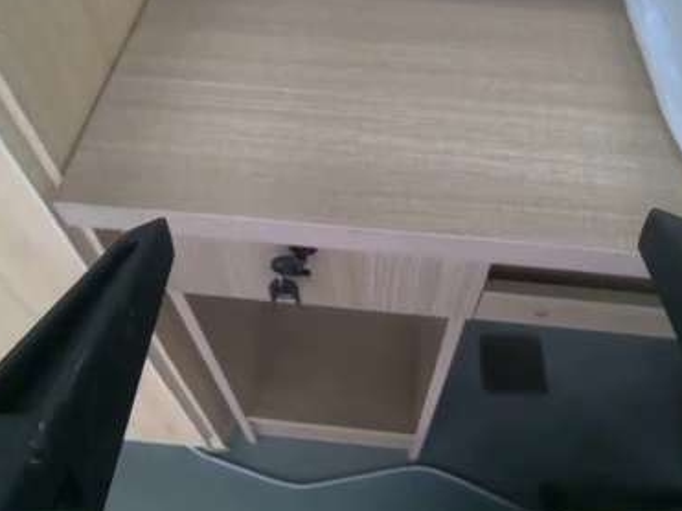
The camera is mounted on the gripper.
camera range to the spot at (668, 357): 1.113 metres
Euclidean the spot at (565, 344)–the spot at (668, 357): 0.196 metres
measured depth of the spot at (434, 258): 0.448 metres
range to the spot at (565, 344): 1.124 metres
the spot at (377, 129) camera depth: 0.453 metres
